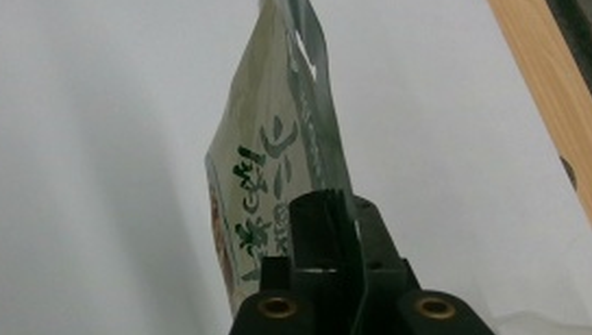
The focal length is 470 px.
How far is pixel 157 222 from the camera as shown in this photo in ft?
1.006

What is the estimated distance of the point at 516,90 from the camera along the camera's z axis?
413 mm

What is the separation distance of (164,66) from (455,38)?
0.244 metres

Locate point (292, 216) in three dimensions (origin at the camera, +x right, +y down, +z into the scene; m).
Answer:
(-0.001, 0.010, 0.095)

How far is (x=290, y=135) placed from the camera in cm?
10.8

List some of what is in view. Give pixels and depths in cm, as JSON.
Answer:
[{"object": "pouch", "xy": [273, 157], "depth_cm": 12.4}]

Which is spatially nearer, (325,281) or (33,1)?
(325,281)

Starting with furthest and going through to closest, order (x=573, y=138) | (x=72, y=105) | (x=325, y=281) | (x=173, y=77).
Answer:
(x=573, y=138) → (x=173, y=77) → (x=72, y=105) → (x=325, y=281)

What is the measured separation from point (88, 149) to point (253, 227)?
0.649 ft

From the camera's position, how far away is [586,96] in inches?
18.08

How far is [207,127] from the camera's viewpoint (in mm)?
334

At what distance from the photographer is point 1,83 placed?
1.006 feet

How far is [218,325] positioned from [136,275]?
6.2 cm

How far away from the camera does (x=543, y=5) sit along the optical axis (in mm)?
476

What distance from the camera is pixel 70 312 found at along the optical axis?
27.9 centimetres

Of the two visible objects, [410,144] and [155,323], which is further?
[410,144]

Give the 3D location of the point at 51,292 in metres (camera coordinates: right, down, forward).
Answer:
(-0.149, 0.076, 0.279)

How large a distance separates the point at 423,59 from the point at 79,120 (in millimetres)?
268
